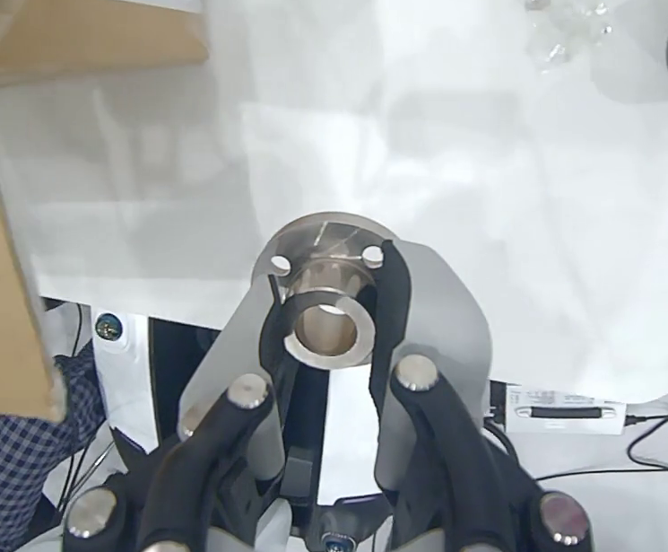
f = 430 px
| the spot at pixel x=344, y=234 depth value (millimeters) | 120 |
| the small flanged metal bushing at x=326, y=311 distance from viewpoint (millimeters) | 123 |
| depth of the spot at pixel x=524, y=518 (millimeters) | 69 |
